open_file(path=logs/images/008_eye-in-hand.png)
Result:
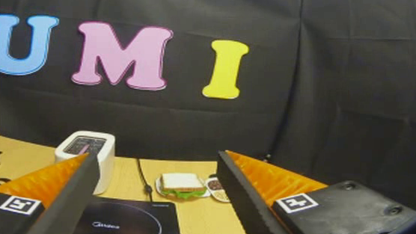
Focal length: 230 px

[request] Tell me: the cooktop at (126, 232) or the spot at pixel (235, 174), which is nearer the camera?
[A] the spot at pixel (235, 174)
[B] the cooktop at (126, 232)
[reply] A
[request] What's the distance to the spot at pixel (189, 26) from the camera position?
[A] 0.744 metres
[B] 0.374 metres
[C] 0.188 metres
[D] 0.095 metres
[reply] A
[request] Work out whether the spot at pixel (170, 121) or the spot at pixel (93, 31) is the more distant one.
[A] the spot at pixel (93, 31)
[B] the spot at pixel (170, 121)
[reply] B
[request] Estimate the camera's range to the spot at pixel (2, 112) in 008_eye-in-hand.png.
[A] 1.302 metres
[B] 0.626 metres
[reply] B
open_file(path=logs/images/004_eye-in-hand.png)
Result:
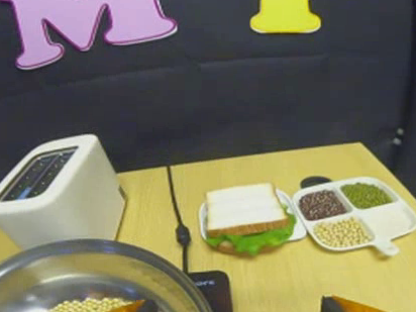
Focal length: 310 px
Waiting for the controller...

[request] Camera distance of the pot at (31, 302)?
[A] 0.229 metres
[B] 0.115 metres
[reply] A
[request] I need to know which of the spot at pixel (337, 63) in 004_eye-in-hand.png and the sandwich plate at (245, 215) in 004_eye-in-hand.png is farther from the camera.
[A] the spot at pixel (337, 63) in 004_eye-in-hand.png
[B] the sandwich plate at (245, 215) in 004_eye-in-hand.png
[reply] A
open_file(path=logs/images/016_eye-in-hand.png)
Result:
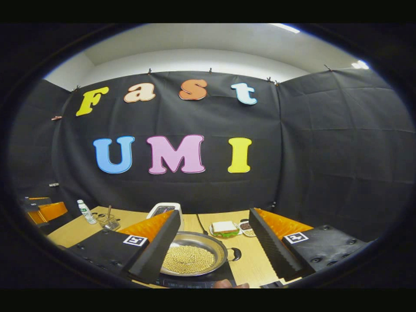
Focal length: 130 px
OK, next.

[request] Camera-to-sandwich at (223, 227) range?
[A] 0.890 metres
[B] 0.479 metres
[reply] B
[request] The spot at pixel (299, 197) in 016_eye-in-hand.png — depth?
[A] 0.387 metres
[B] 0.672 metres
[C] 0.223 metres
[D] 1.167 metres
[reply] B
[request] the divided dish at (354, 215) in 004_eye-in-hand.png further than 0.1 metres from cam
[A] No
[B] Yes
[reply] B
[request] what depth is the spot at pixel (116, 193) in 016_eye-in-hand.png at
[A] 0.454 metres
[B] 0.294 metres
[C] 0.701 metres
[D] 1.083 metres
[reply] C
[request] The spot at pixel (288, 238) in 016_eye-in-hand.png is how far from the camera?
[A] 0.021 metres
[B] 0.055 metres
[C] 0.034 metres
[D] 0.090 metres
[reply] B
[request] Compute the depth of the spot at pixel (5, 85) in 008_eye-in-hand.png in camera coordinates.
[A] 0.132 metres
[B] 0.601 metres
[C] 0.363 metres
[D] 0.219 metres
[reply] B
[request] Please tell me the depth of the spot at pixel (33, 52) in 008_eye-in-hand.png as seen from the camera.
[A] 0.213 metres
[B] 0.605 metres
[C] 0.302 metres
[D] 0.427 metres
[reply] B
